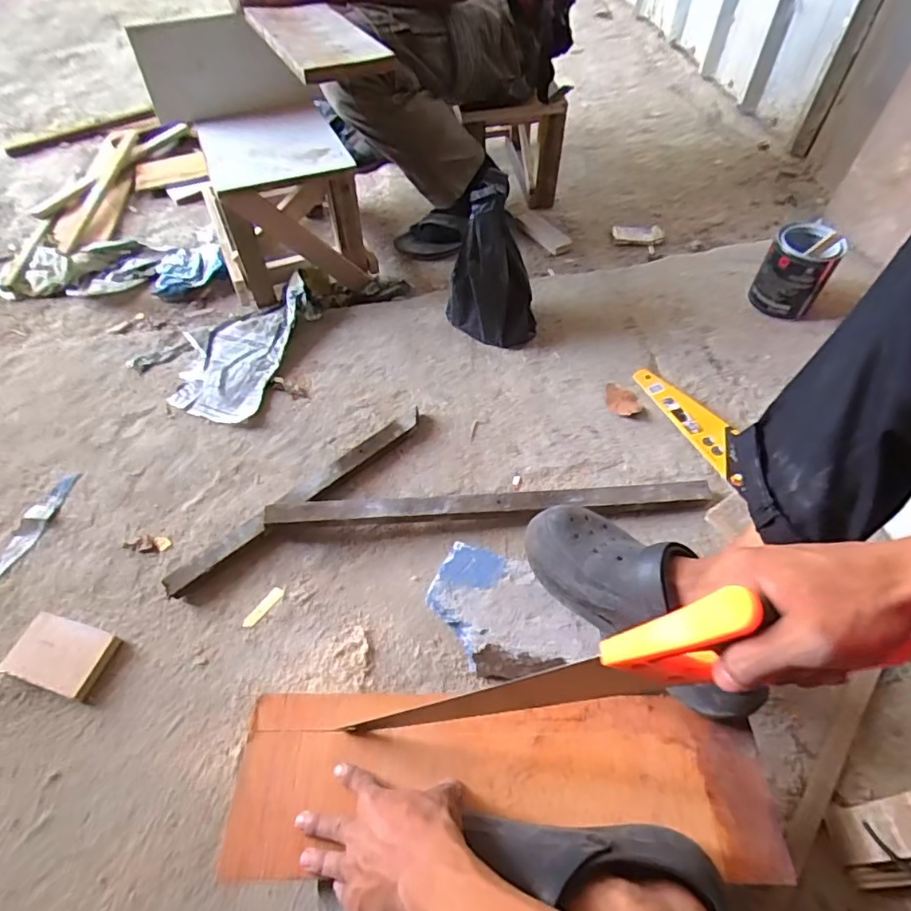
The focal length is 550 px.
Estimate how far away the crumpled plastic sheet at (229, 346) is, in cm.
92.3
